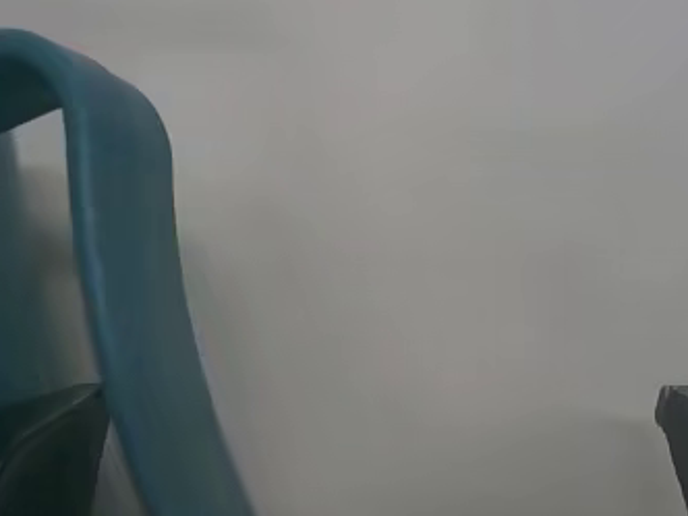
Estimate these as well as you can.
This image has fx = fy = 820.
**The spot at pixel (237, 514) — depth?**
~3.7 inches.

**Estimate the distance from the camera to the spot at pixel (164, 469).**
~3.3 inches.

**Along the viewing direction, how far away is the spot at pixel (208, 454)?**
~3.6 inches.

**Depth of the spot at pixel (125, 307) from the viewer?**
~3.3 inches.

**Please tell me the depth of the spot at pixel (170, 374) as seen from the camera.**
~3.5 inches.

